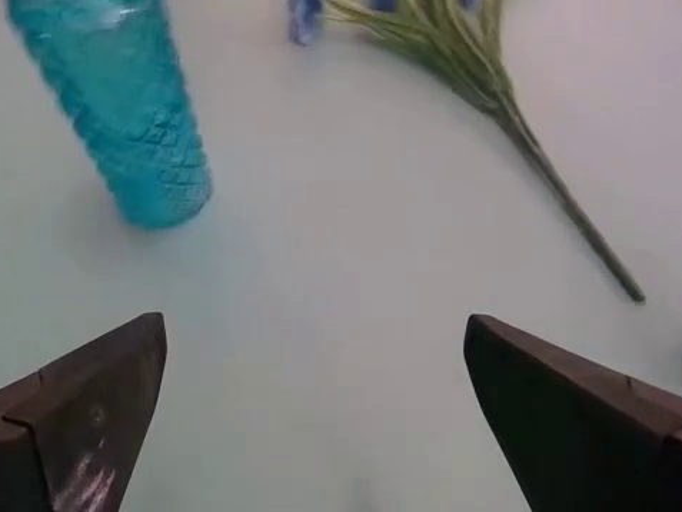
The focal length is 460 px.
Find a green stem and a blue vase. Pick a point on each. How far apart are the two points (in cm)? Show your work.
Green stem: at (512, 123), depth: about 26.7 cm
Blue vase: at (99, 42), depth: about 15.9 cm
Difference across the image: about 19.9 cm
Depth difference = 26.7 - 15.9 = 10.8 cm
Total distance = sqrt(difference across the image^2 + depth difference^2) = sqrt(19.9^2 + 10.8^2) = 22.6 cm
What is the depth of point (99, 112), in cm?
18.2
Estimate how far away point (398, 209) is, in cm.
24.8
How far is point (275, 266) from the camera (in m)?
0.235
